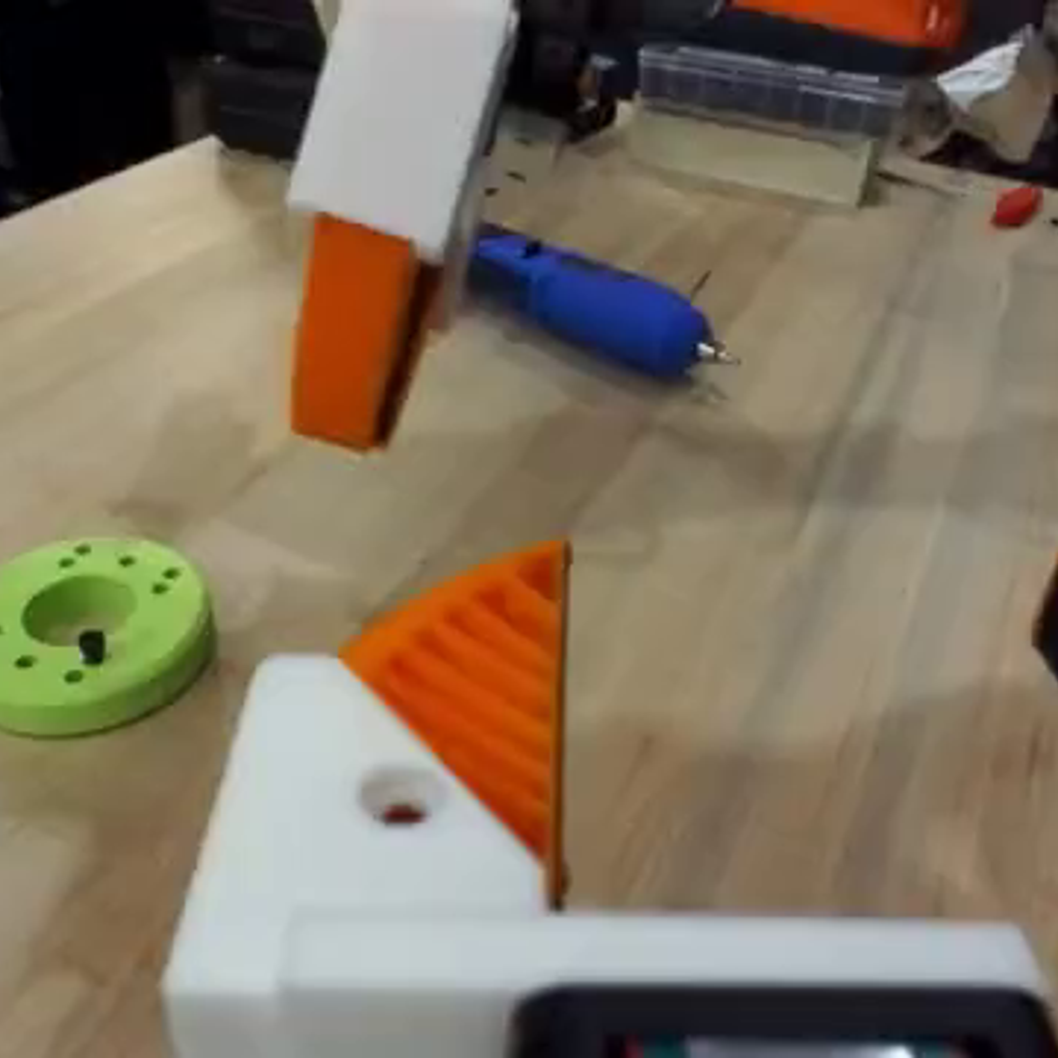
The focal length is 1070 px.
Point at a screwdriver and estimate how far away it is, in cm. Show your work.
Pixel: (624, 318)
Opposite edges: (585, 352), (616, 269)
Size in pixels = √((616 - 585)² + (352 - 269)²) = 89 px
True size ≈ 4.7 cm
Distance = focal length × true size / size in pixels = 1070 × 4.7 / 89 = 56.5 cm
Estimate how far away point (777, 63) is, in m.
0.78
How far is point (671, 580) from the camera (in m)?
0.45
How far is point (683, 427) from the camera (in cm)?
54.7
